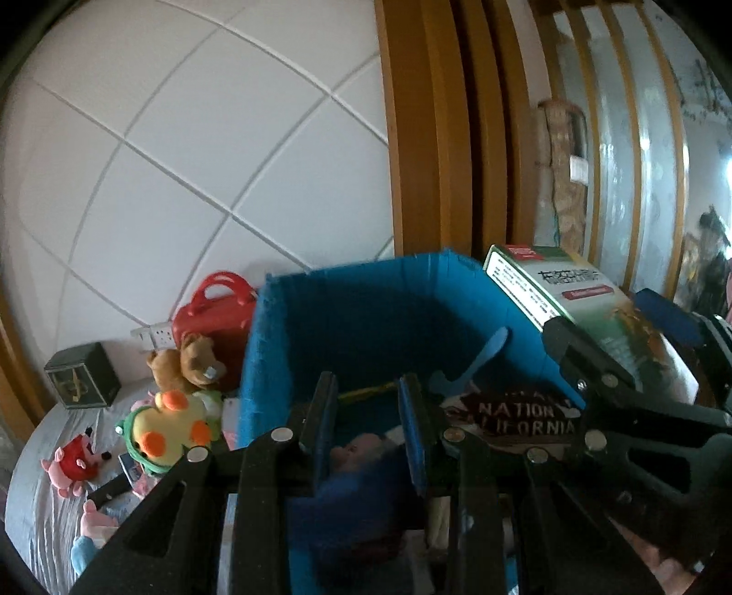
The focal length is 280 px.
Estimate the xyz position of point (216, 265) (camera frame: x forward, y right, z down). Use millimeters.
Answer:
(667, -389, -114)

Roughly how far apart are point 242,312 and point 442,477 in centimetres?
59.3

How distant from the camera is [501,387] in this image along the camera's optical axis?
0.443 m

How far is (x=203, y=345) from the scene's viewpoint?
0.508 metres

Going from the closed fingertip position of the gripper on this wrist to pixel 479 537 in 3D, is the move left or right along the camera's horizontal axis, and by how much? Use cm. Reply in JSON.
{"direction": "right", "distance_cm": 2.5}

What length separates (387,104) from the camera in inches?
22.94

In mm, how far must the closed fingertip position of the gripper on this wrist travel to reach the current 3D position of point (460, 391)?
375

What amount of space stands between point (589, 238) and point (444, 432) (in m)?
1.326

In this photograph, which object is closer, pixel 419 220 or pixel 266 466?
pixel 266 466

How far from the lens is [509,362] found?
1.375ft

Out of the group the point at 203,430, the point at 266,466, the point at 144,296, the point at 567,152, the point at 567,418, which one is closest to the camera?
the point at 266,466

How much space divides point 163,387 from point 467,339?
648 mm

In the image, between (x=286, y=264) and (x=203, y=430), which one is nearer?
(x=203, y=430)

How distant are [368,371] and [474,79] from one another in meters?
0.854

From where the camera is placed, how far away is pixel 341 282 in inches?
22.48

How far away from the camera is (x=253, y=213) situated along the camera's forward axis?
0.652m

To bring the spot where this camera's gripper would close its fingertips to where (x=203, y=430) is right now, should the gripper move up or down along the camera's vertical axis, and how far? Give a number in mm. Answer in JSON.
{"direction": "down", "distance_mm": 169}

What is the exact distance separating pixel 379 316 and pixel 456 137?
1.642 feet

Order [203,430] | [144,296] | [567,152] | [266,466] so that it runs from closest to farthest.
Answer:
1. [266,466]
2. [203,430]
3. [144,296]
4. [567,152]

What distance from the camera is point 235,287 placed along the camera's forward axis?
0.597 m

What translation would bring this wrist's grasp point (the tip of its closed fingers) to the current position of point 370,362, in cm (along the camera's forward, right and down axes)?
(51.9, 1.5, 9.1)

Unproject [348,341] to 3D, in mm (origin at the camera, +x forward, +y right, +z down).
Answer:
(617, -35, 72)

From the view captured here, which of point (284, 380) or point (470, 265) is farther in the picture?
point (470, 265)

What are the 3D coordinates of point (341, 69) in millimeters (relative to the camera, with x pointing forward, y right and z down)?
(558, -61, -646)

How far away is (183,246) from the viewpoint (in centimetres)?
61.6

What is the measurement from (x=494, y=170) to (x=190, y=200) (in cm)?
82.5

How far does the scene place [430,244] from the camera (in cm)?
73.9
